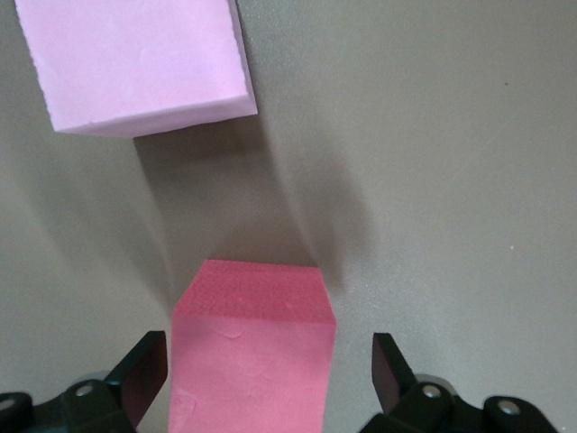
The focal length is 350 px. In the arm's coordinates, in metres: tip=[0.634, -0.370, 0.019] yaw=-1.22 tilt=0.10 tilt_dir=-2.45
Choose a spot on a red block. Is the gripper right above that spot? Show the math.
Red block: pixel (253, 352)
Spot straight below the gripper: (269, 352)
Error right in the image ≈ -0.004 m
Error up in the image ≈ 0.021 m
Image right, in the arm's axes = (cos(yaw), sin(yaw)) = (cos(-1.22), sin(-1.22)) = (0.344, -0.939)
Image up, in the arm's axes = (-sin(yaw), cos(yaw)) = (0.939, 0.344)
Move = error right × image right + error up × image up = -0.004 × (0.344, -0.939) + 0.021 × (0.939, 0.344) = (0.018, 0.011) m
New position = tip + move = (0.634, -0.370) + (0.018, 0.011) = (0.652, -0.359) m
Distance to move = √(0.018² + 0.011²) = 0.021 m
Lined up (within 0.02 m)? 0.021 ≥ 0.02, so no
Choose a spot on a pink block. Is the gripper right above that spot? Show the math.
Pink block: pixel (135, 58)
Spot straight below the gripper: (269, 352)
Error right in the image ≈ -0.035 m
Error up in the image ≈ 0.122 m
Image right, in the arm's axes = (cos(yaw), sin(yaw)) = (cos(-1.22), sin(-1.22)) = (0.344, -0.939)
Image up, in the arm's axes = (-sin(yaw), cos(yaw)) = (0.939, 0.344)
Move = error right × image right + error up × image up = -0.035 × (0.344, -0.939) + 0.122 × (0.939, 0.344) = (0.103, 0.075) m
New position = tip + move = (0.634, -0.370) + (0.103, 0.075) = (0.737, -0.295) m
Distance to move = √(0.103² + 0.075²) = 0.127 m
Lined up (within 0.02 m)? 0.127 ≥ 0.02, so no
